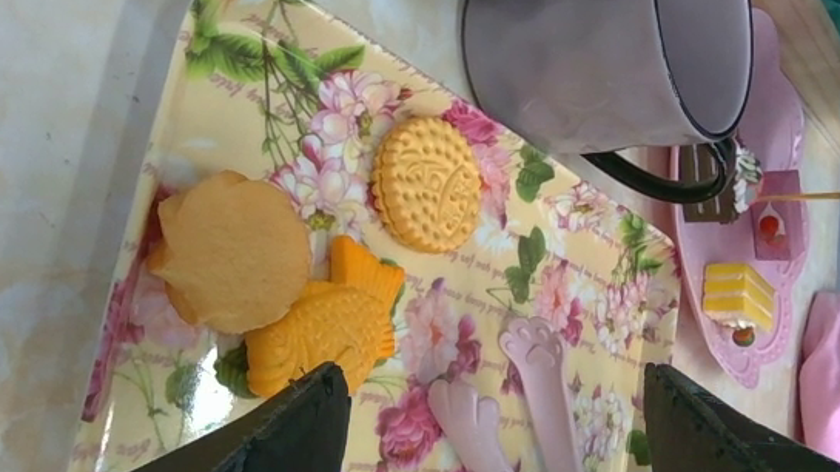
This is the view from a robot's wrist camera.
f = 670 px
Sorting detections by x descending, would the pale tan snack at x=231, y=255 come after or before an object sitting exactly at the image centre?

after

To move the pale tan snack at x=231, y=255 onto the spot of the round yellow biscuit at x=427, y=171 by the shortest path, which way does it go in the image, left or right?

right

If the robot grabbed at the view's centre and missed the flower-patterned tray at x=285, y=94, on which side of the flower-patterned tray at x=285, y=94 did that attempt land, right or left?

right

